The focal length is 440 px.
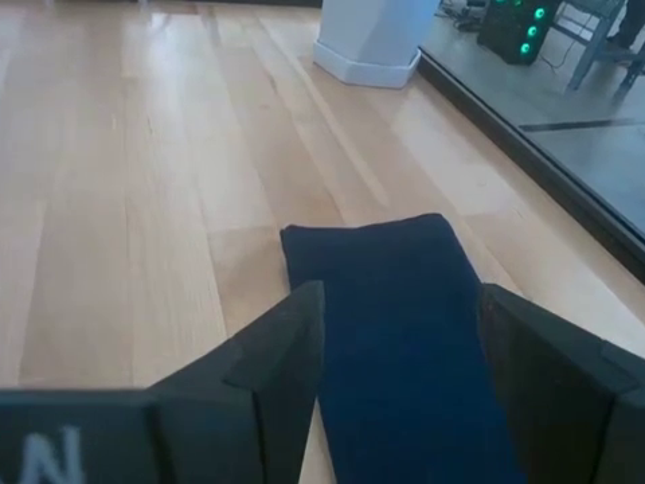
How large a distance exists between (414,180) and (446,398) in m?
0.204

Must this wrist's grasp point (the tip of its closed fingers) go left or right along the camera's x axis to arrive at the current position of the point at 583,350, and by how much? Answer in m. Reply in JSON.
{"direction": "right", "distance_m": 0.024}

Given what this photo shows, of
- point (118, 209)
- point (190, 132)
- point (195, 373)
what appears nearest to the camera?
point (195, 373)

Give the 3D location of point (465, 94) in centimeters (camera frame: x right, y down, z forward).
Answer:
(15.8, -16.2, 47.1)

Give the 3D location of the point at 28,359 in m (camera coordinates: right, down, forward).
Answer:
(-0.137, 0.055, 0.214)

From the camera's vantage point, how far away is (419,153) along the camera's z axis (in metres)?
0.401

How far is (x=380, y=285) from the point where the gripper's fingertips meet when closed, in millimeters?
146

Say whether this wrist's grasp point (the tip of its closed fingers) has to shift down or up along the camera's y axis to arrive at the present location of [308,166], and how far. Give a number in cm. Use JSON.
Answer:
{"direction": "up", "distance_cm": 8.1}

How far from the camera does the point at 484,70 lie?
2.820 m

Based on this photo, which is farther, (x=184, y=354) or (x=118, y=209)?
(x=118, y=209)

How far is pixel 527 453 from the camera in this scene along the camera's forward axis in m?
0.077

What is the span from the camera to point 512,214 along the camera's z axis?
1.139ft

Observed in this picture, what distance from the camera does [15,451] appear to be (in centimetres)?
3.8

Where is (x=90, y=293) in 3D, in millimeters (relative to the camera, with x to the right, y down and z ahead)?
(-125, 28, 246)

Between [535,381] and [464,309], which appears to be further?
[464,309]

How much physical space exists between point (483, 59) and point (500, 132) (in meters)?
2.957

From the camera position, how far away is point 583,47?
2882 millimetres

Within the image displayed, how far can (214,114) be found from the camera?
15.96 inches

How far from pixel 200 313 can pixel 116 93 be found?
271mm

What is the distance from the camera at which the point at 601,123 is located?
2440 mm

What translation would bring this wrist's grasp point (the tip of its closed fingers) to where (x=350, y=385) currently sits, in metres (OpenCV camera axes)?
(-0.005, 0.050, 0.101)

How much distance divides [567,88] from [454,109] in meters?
2.870

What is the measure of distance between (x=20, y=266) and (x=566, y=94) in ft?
10.329

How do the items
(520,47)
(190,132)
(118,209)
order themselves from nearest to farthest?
1. (118,209)
2. (190,132)
3. (520,47)

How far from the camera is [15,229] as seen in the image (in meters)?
0.275

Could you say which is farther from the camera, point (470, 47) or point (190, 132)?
point (470, 47)

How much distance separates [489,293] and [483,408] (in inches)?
5.23
